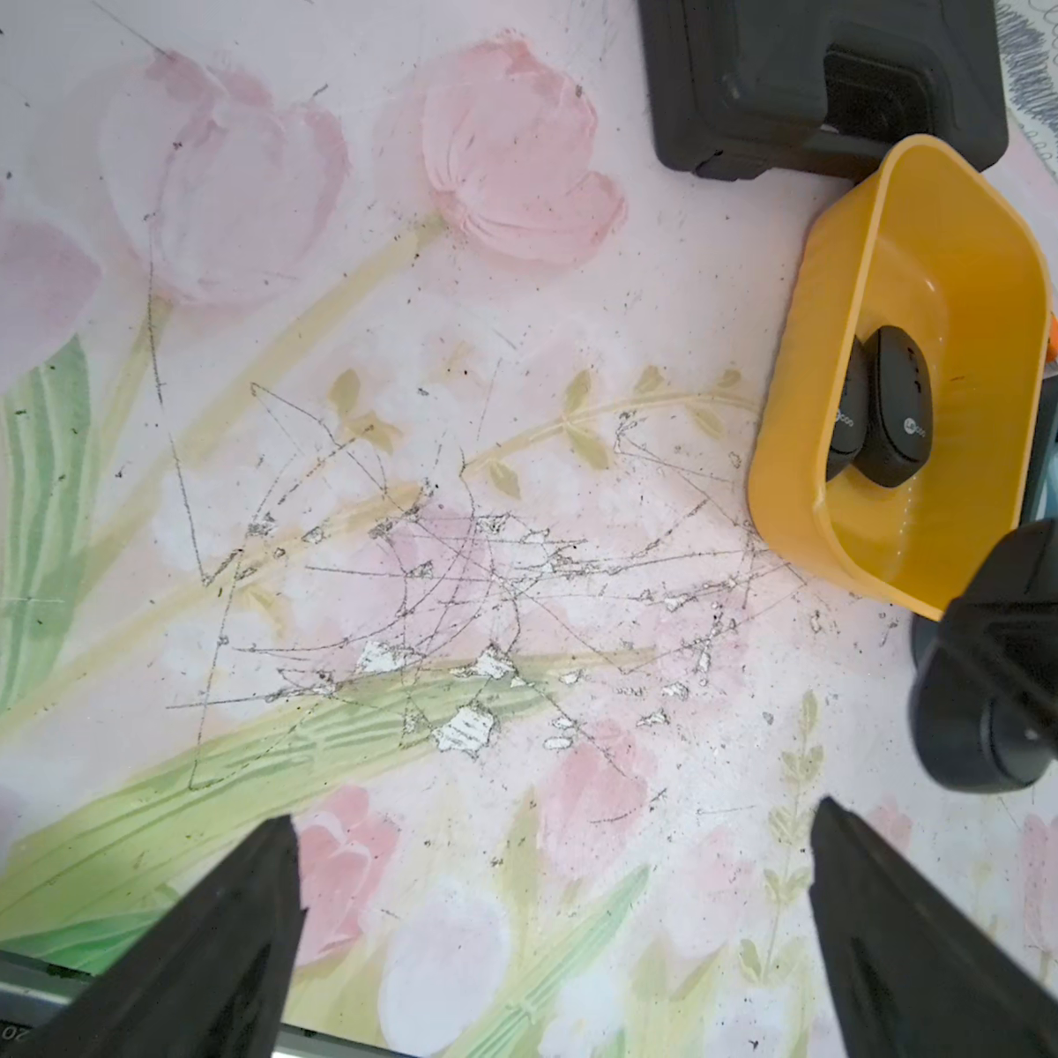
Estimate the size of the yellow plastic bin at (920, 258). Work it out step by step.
Physical size ≈ 24.9 cm
Edges: (860, 593), (963, 161)
Apparent size = √((963 − 860)² + (593 − 161)²) = 444 px
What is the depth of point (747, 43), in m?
0.282
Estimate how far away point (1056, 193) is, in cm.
49.8
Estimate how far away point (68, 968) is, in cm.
21.4
